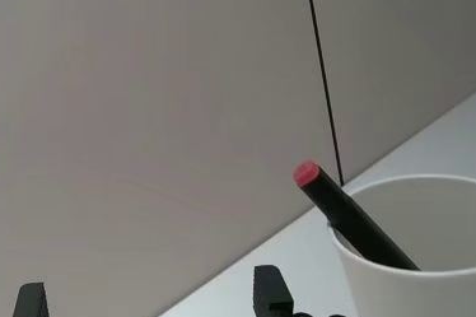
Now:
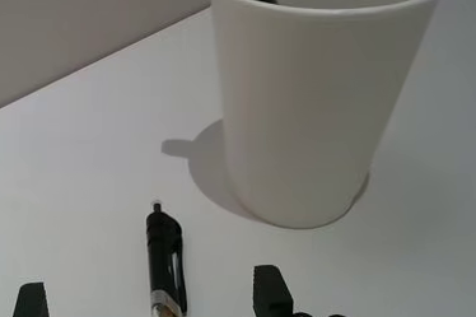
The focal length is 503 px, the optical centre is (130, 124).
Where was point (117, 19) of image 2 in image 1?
[254, 223]
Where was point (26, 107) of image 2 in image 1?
[188, 311]
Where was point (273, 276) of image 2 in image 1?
on the gripper
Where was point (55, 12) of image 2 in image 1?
[204, 227]
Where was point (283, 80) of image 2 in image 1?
[408, 315]
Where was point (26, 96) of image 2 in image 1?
[186, 298]
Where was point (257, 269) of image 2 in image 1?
on the gripper
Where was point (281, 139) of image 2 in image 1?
out of view
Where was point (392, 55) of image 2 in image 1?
out of view
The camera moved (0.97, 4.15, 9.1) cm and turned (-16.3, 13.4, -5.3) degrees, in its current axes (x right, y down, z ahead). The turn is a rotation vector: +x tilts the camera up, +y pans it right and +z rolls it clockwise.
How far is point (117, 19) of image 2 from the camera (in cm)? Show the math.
Same point in image 1: (254, 223)
Lens distortion: small
Corrected for the turn = (254, 223) rotated by (16.3, -13.4, 5.3) degrees = (130, 83)
Disparity in y = 83 - 19 = 64 px
Pixels from centre = 83 - 124 = -41 px
Depth = (focal length * move down - pixels from centre * move ahead) / disparity = (503 * 4.15 - (-41) * 9.1) / 64 = (2087.45 - (-373.1)) / 64 = 2460.55 / 64 = 38.4 cm
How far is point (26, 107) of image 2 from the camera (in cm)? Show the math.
Same point in image 1: (188, 311)
Lens distortion: small
Corrected for the turn = (188, 311) rotated by (16.3, -13.4, 5.3) degrees = (59, 159)
Disparity in y = 159 - 107 = 52 px
Pixels from centre = 159 - 124 = 35 px
Depth = (focal length * move down - pixels from centre * move ahead) / disparity = (503 * 4.15 - 35 * 9.1) / 52 = (2087.45 - 318.5) / 52 = 1768.95 / 52 = 34.0 cm
